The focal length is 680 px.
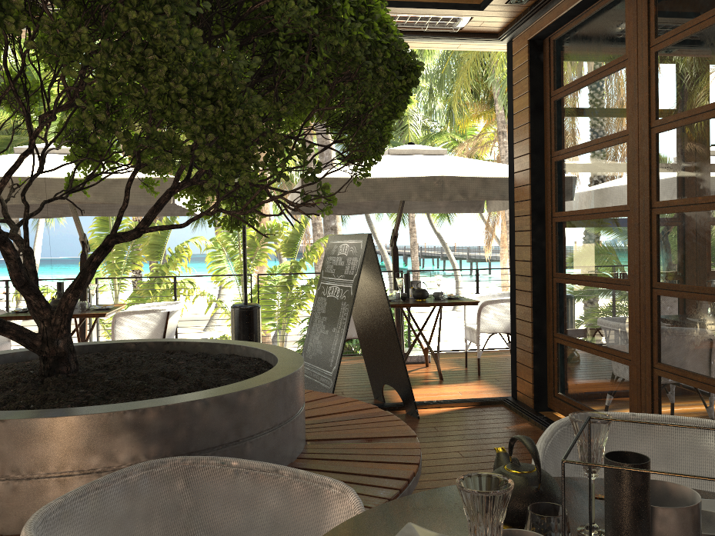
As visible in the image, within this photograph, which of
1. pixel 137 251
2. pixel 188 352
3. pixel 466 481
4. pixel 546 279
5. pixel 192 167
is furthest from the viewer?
pixel 137 251

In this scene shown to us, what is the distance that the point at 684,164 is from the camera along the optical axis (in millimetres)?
3529

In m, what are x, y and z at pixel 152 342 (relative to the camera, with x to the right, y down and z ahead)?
(-1.02, 0.37, 3.42)

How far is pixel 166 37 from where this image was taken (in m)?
1.52

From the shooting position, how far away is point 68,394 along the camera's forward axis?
2303mm

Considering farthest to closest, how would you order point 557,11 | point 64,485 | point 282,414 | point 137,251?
point 137,251
point 557,11
point 282,414
point 64,485

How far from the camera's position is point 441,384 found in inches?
250

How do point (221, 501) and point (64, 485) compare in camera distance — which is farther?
point (64, 485)

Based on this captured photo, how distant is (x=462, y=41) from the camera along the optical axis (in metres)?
5.45

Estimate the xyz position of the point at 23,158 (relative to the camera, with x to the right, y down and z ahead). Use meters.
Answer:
(-1.02, -0.33, 2.09)

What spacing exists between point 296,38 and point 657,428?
6.45 ft

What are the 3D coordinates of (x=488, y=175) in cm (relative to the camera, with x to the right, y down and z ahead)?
(111, -79, 578)

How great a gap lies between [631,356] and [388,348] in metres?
1.83

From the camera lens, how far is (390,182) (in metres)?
5.64

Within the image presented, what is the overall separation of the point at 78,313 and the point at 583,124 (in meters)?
4.43

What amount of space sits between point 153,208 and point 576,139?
10.5 feet

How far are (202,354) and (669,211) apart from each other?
255 centimetres

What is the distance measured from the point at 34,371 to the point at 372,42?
180 cm

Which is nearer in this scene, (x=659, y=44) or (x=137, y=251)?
(x=659, y=44)

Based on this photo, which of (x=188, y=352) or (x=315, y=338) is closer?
(x=188, y=352)

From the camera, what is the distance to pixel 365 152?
2.40 meters

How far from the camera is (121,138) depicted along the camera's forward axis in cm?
158

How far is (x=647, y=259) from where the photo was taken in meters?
3.85
